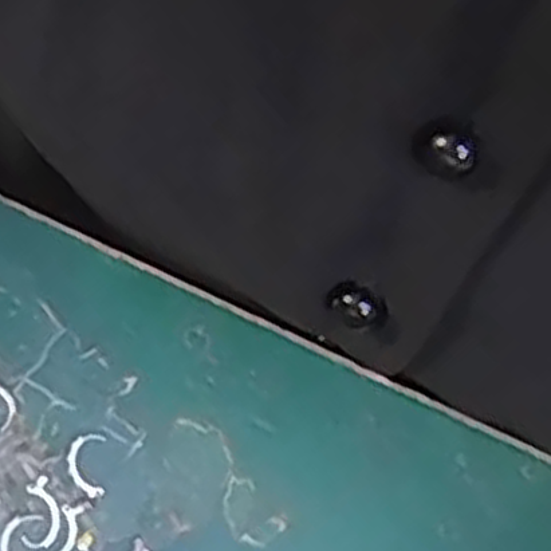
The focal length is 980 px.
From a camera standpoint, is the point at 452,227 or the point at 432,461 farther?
the point at 432,461

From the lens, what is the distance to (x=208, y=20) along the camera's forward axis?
186 mm

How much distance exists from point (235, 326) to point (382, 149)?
0.068 metres

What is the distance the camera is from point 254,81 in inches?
7.38

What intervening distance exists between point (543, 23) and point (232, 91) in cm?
5.9

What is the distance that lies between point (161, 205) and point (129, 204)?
1.2 centimetres

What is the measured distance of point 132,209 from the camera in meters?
0.232

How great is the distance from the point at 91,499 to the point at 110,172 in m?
0.074

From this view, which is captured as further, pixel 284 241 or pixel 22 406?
pixel 22 406

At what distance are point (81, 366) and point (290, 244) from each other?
2.41 inches

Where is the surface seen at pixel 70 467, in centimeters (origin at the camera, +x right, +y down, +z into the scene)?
(-4.6, 4.3, 22.3)

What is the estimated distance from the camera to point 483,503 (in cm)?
23.5

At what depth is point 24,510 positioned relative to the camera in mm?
219

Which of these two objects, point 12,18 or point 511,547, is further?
point 511,547

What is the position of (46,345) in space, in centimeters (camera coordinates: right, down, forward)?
(-5.4, 1.6, 22.9)

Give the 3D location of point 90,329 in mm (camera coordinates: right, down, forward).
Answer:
(-44, 13, 231)

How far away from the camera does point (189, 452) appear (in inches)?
9.01

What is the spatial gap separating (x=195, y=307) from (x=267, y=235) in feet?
0.128

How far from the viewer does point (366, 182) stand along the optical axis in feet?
0.626

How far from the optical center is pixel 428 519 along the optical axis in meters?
0.233

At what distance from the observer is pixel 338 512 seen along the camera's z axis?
9.10 inches
